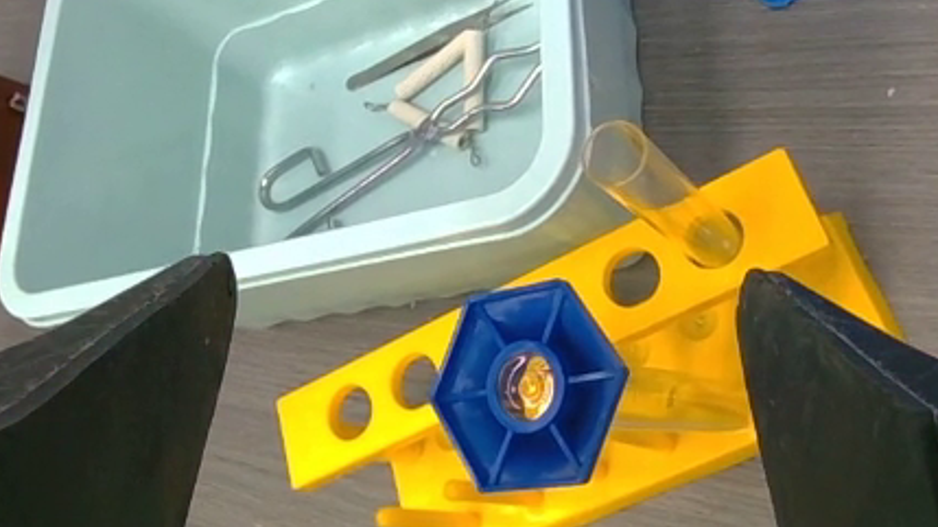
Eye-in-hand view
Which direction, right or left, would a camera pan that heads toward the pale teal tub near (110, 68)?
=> left
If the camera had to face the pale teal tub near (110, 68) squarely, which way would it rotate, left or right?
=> left
